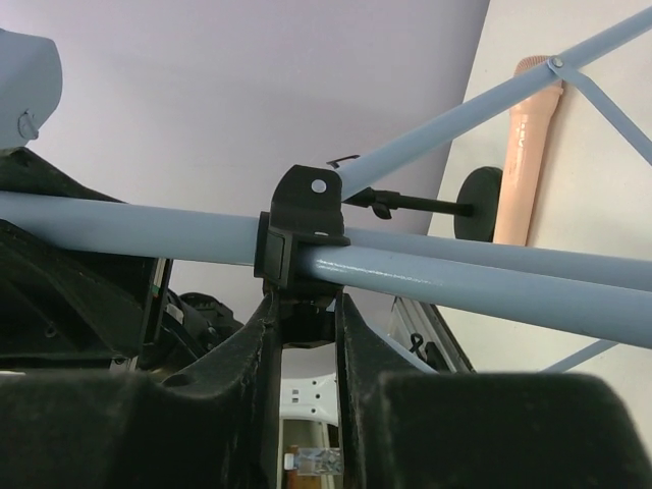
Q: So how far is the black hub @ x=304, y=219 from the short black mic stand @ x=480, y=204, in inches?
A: 16.2 in
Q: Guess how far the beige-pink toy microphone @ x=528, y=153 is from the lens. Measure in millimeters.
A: 393 mm
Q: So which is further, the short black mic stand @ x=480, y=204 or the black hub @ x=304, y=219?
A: the short black mic stand
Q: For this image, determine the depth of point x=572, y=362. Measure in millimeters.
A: 343 mm
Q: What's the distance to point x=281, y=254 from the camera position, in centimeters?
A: 12.5 cm
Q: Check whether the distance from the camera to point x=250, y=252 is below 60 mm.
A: no
